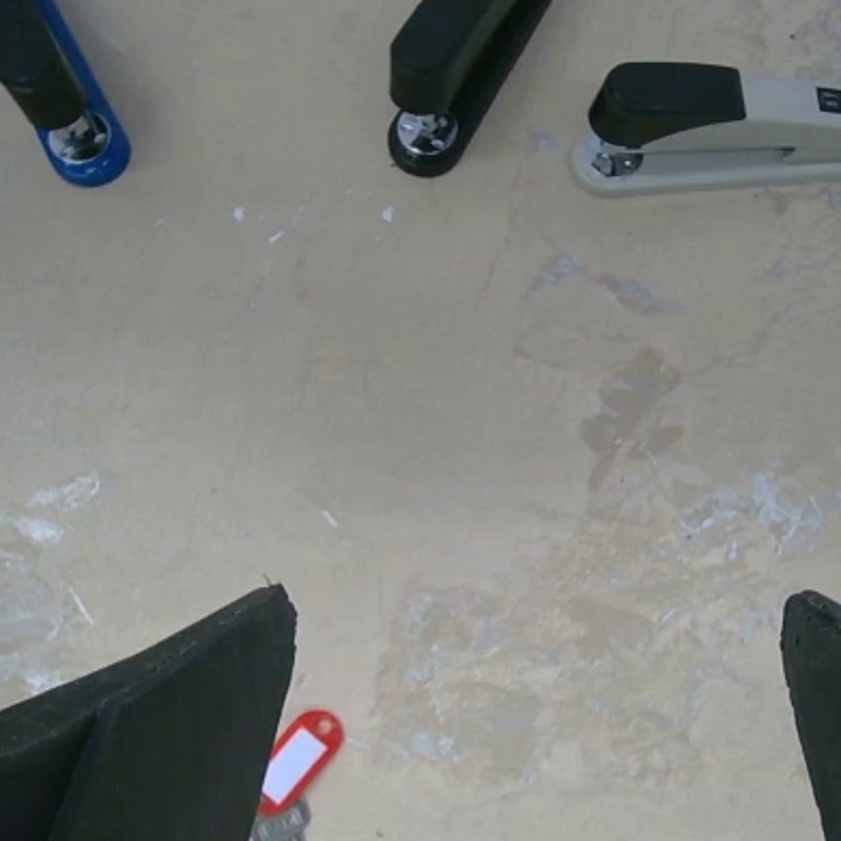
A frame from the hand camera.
left shift needed to align gripper with the grey stapler seen at (678, 123)? Format: JSON Answer: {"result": false}
Does the end effector need a leftward or rightward shift to align with the red tag seen at (315, 736)? Format: JSON Answer: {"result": "left"}
I need the approach-axis distance from the fingertips to the red tag seen at (315, 736). Report lengths in millimeters. Format: JSON Answer: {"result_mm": 73}
